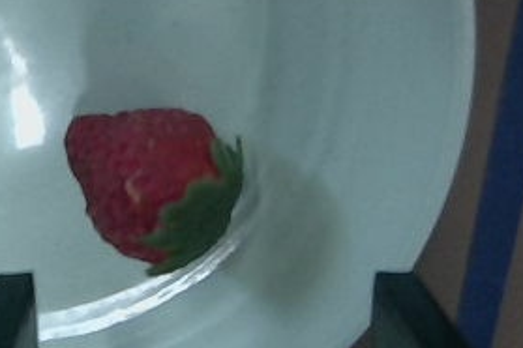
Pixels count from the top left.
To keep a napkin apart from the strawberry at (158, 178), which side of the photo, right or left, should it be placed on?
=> Right.
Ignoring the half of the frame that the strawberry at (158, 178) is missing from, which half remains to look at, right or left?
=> Left.
